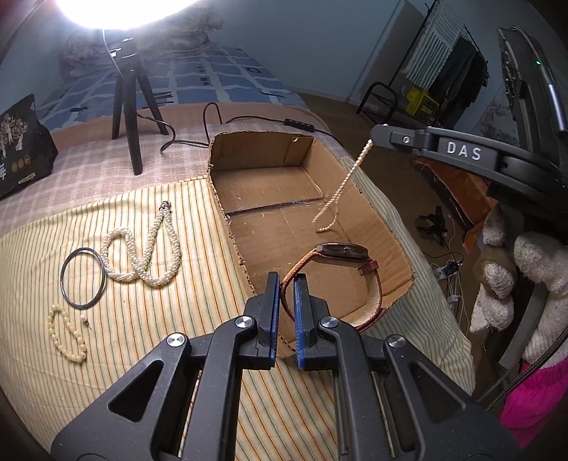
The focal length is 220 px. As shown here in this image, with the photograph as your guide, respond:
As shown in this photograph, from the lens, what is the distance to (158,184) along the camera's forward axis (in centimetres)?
25.3

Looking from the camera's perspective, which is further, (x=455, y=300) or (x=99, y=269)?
(x=455, y=300)

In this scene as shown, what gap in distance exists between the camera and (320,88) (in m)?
1.649

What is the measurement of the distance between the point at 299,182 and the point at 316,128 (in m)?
0.240

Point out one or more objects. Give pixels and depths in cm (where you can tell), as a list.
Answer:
- thin pearl strand (342, 184)
- wristwatch (343, 250): 11.8 cm
- black tripod (130, 114): 21.8 cm
- yellow striped cloth (131, 331): 15.0 cm
- open cardboard box (270, 220): 27.0 cm

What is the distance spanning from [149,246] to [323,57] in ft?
6.142

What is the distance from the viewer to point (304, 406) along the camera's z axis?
15.6cm

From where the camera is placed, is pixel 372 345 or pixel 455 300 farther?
pixel 455 300

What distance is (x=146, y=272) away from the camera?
184mm

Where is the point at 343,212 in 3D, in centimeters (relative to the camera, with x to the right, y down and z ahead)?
(8.1, -1.6, 29.6)

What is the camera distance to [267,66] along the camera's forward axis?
1.328 m

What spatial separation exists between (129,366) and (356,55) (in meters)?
2.184

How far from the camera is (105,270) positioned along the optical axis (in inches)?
6.73

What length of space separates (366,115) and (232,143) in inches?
71.07

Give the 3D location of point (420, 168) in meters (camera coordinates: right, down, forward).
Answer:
(1.013, -0.410, 1.375)

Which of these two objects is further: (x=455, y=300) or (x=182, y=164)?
(x=455, y=300)

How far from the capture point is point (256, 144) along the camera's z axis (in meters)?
0.292

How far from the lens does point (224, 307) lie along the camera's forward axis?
197 mm
